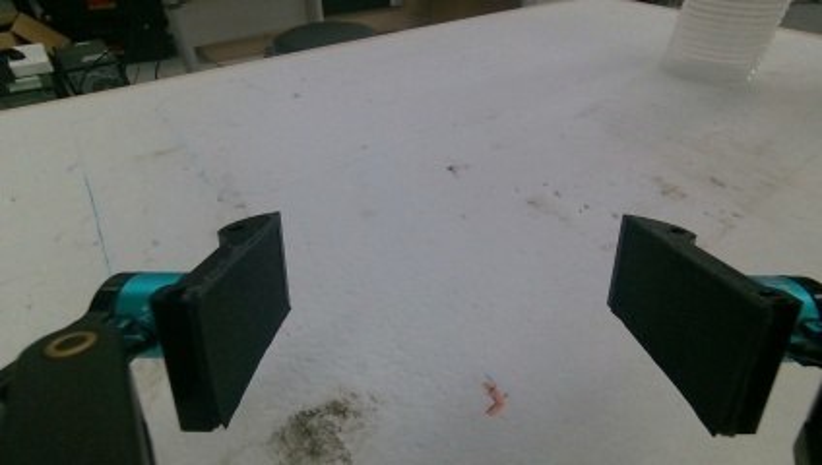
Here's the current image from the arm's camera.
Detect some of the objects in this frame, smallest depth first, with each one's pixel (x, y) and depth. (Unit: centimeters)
1. white plastic cup stack: [724, 41], 32.3 cm
2. white box: [35, 61], 112.9 cm
3. dark round stool: [309, 35], 115.7 cm

